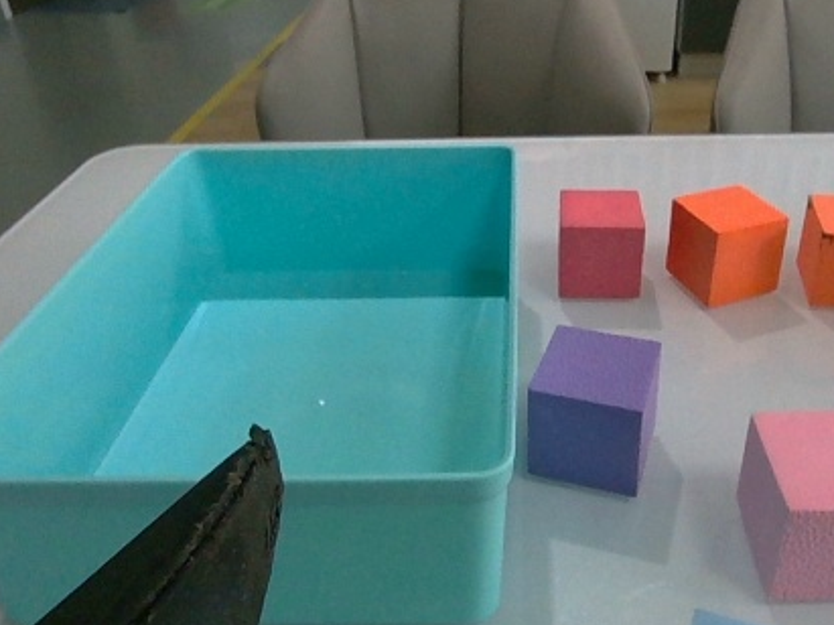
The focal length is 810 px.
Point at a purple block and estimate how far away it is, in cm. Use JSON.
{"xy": [593, 388], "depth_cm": 40.2}
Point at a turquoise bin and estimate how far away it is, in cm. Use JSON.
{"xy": [315, 295], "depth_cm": 58.6}
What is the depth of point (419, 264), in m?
0.605
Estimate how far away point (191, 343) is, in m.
0.537
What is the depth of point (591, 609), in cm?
36.7
